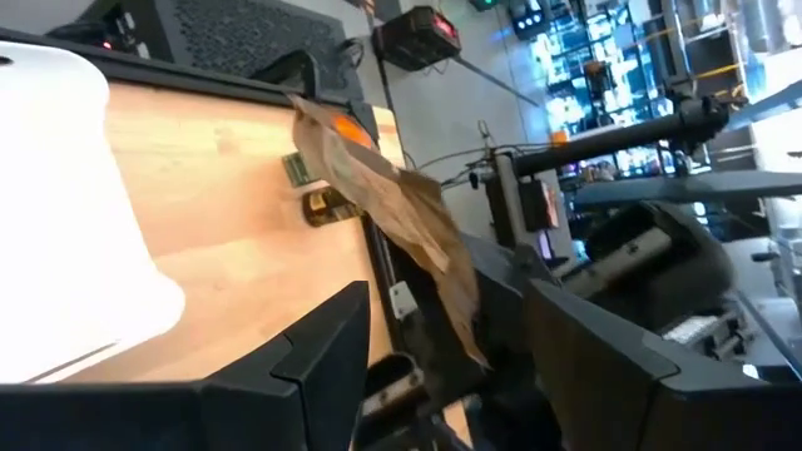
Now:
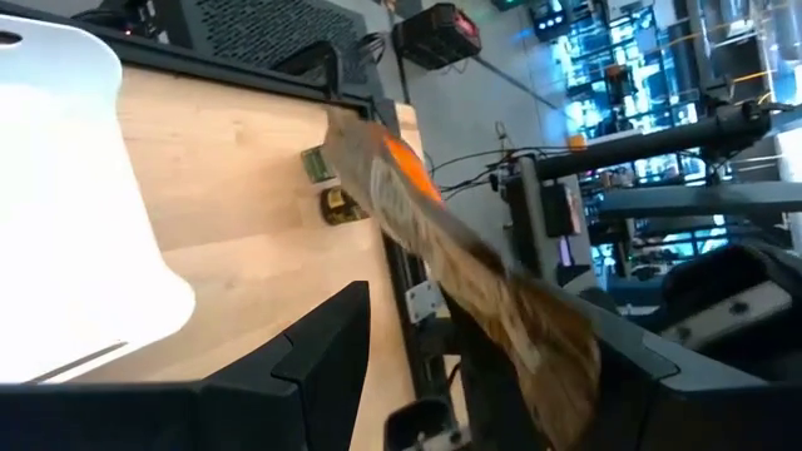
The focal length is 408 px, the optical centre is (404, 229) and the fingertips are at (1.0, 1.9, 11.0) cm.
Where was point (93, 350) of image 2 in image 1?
[86, 351]
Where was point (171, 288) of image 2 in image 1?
[161, 291]
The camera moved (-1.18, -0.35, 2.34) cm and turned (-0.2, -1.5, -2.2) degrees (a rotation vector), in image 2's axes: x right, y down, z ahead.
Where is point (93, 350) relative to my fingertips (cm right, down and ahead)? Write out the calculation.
Same point in image 1: (86, 351)
Lens distortion: small, but there's too little parallax to triangulate reliably
Depth by eye ≈ 24.8 cm
Right of the camera ≈ -19.2 cm
Down from the camera ≈ 7.4 cm
Offset = (right, down, depth) - fingertips = (-19.2, 7.4, 24.8) - (1.0, 1.9, 11.0) = (-20.2, 5.5, 13.8) cm
Would the fingertips close on that exact spot? no
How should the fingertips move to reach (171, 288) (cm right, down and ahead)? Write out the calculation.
Same point in image 1: (161, 291)
Lens distortion: small
With the camera's turn undone = (161, 291) rotated by (0.2, 1.5, 2.2) degrees = (173, 280)
Disparity in y = 280 - 288 = -8 px, too small to triangulate
Depth by eye ≈ 28.4 cm
Right of the camera ≈ -16.4 cm
Down from the camera ≈ 4.2 cm
Offset = (right, down, depth) - fingertips = (-16.4, 4.2, 28.4) - (1.0, 1.9, 11.0) = (-17.4, 2.3, 17.4) cm
Would the fingertips close on that exact spot? no
